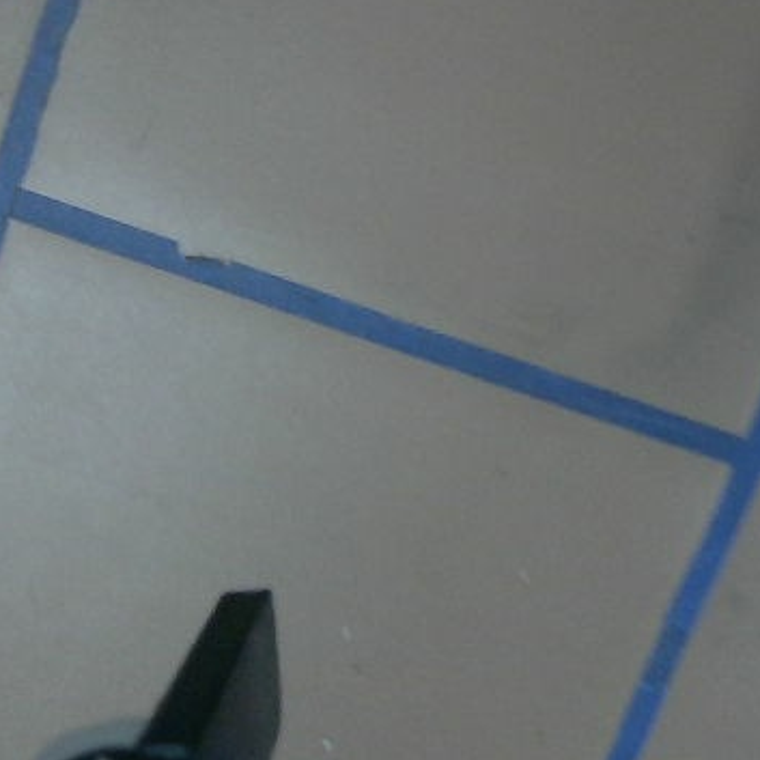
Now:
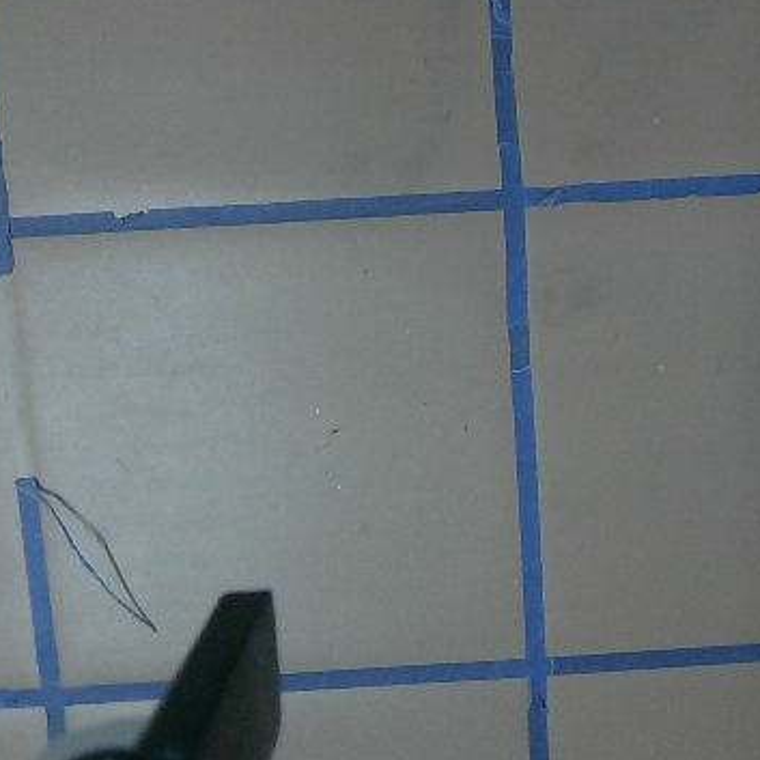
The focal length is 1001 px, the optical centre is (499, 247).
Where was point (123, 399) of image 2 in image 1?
[75, 509]
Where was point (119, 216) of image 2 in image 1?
[184, 252]
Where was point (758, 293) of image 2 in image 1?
out of view
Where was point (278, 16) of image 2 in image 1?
[544, 65]
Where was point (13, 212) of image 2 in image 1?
[31, 181]
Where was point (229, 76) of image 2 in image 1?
[433, 120]
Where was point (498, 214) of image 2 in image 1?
[723, 468]
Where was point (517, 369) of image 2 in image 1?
[650, 687]
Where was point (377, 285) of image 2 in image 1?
[510, 497]
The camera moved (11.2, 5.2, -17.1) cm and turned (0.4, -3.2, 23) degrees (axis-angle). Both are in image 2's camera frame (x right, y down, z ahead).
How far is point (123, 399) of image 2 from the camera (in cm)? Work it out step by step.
In image 1: (75, 509)
Lens distortion: small
Without the rotation = (75, 509) rotated by (-0.4, 3.2, -23) degrees = (271, 643)
Disparity in y = 643 - 399 = 244 px
Pixels from centre = 643 - 247 = 396 px
Depth = (focal length * move down - pixels from centre * move ahead) / disparity = (1001 * 5.2 - 396 * (-17.1)) / 244 = (5205.2 - (-6771.6)) / 244 = 11976.8 / 244 = 49.1 cm
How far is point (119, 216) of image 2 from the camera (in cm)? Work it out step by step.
In image 1: (184, 252)
Lens distortion: small
Without the rotation = (184, 252) rotated by (-0.4, 3.2, -23) degrees = (271, 369)
Disparity in y = 369 - 216 = 153 px
Pixels from centre = 369 - 247 = 122 px
Depth = (focal length * move down - pixels from centre * move ahead) / disparity = (1001 * 5.2 - 122 * (-17.1)) / 153 = (5205.2 - (-2086.2)) / 153 = 7291.4 / 153 = 47.7 cm
